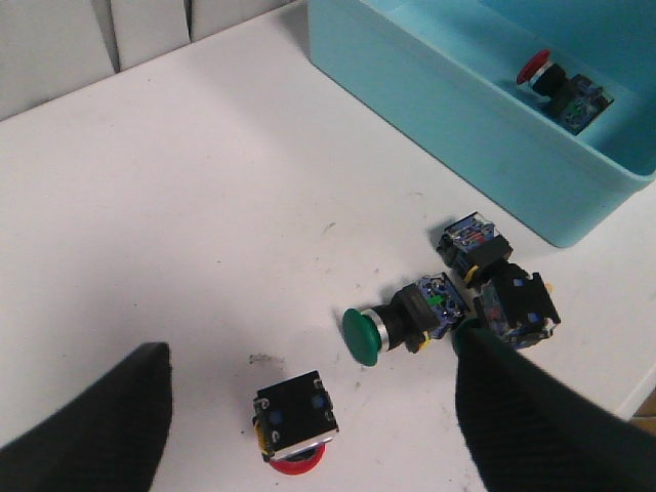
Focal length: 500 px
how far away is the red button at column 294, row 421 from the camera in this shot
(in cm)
It's roughly 23.0 cm from the lens.
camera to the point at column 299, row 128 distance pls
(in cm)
I'd say 43.8 cm.
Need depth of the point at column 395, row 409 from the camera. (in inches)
Looks like 12.4 in.
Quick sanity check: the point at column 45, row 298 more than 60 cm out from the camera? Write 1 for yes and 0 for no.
0
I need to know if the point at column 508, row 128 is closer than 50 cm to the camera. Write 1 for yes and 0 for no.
1
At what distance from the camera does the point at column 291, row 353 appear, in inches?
It's about 13.0 in away.
